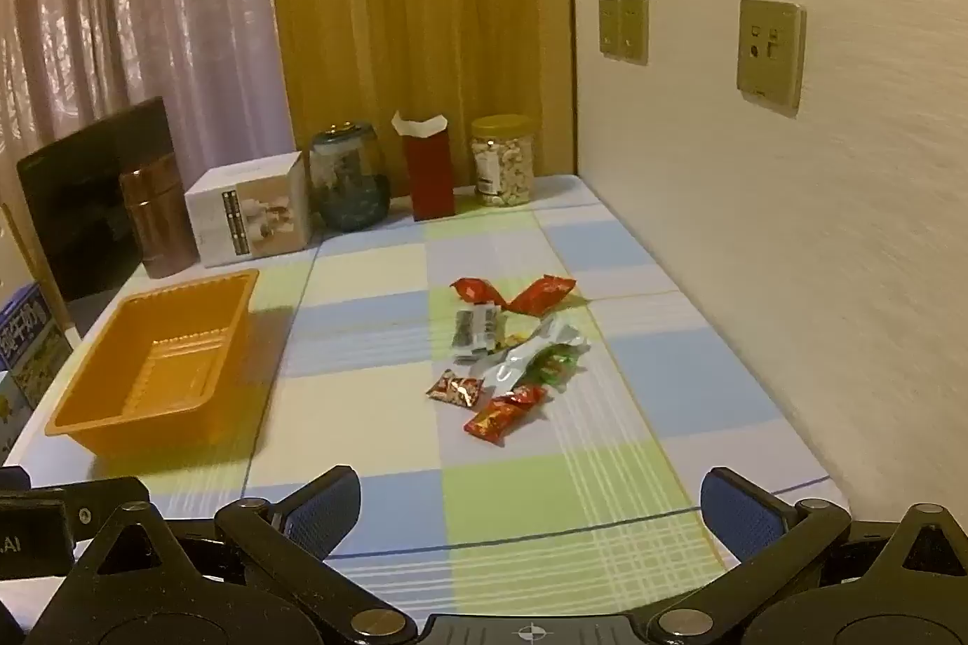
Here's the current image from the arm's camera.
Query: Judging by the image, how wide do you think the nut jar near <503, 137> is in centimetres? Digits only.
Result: 9.5
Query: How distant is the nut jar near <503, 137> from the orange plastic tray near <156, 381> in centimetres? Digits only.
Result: 60.7
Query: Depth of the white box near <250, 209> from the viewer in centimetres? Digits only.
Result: 70.4
